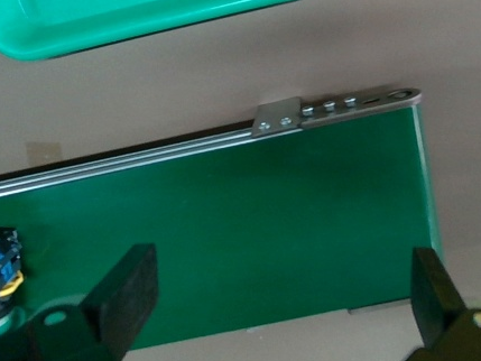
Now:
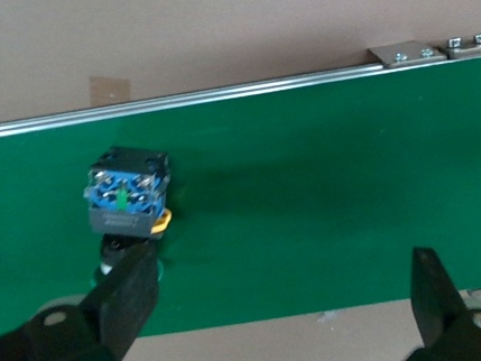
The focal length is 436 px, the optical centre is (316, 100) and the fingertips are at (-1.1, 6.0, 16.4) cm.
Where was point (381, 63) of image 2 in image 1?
[251, 129]
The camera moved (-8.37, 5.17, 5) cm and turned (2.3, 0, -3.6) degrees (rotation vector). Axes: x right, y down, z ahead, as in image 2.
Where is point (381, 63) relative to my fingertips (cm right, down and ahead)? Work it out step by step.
In image 1: (251, 129)
Lens distortion: small
Corrected for the turn = (251, 129) rotated by (-2.3, 0, 3.6) degrees = (249, 142)
Disparity in x = 249 − 381 = -132 px
Pixels from centre = 249 − 316 = -67 px
Depth = (focal length × move right − pixels from centre × move ahead) ÷ disparity = (436 × (-8.37) − (-67) × 5) ÷ (-132) = (-3649.32 − (-335)) ÷ (-132) = -3314.32 ÷ (-132) = 25.1 cm
Right of the camera = (x − centre x) × depth ÷ focal length = (381 − 316) × 25.1 ÷ 436 = 3.7 cm
Down from the camera = (y − centre y) × depth ÷ focal length = (63 − 100) × 25.1 ÷ 436 = -2.1 cm
From the fingertips = (right, down, depth) − fingertips = (3.7, -2.1, 25.1) − (-1.1, 6.0, 16.4) = (4.8, -8.1, 8.7) cm
Would closing now pinch that exact spot? no
